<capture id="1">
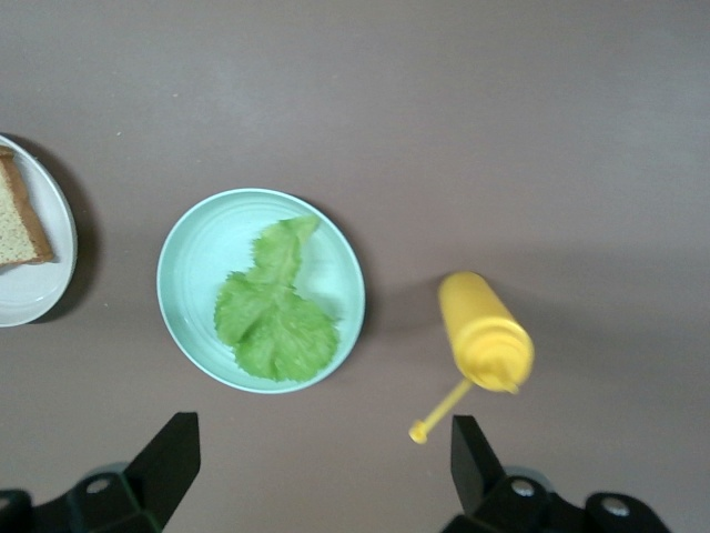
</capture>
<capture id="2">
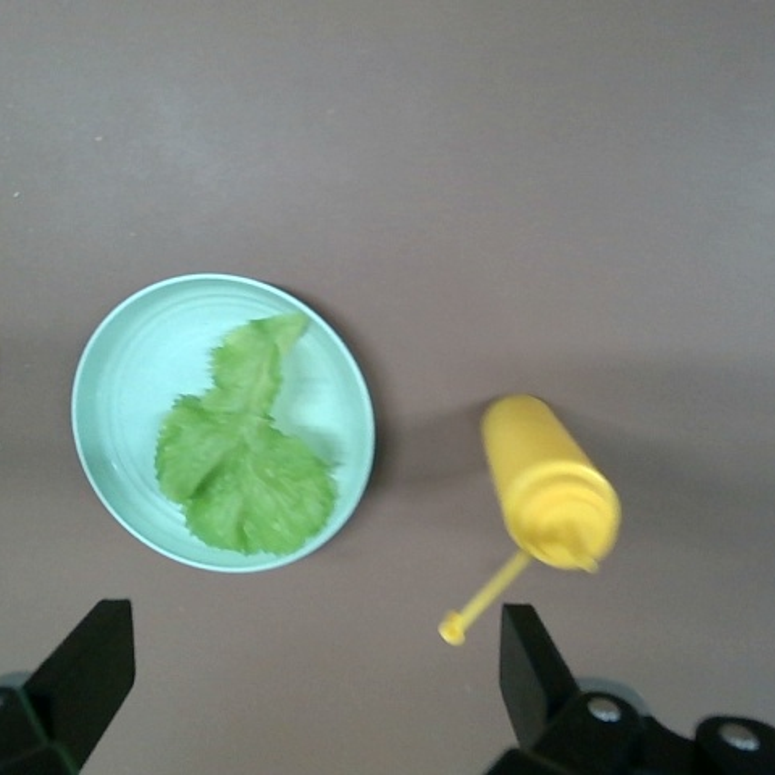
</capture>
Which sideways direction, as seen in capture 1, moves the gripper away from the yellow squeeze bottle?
left

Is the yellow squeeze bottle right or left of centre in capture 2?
right

